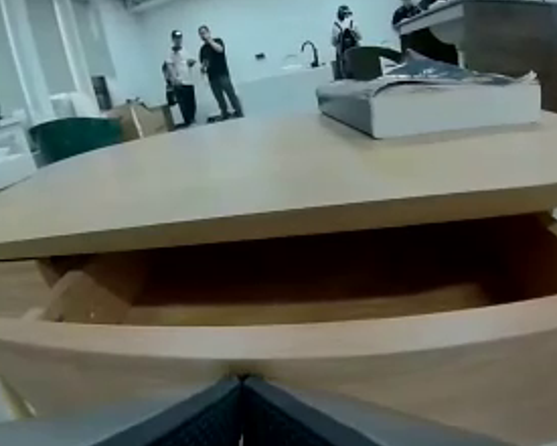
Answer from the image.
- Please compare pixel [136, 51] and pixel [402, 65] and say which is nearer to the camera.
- Pixel [402, 65] is closer to the camera.
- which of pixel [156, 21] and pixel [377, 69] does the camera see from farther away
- Pixel [156, 21] is farther.
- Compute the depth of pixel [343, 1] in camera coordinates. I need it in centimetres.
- Roughly 454cm from the viewpoint.
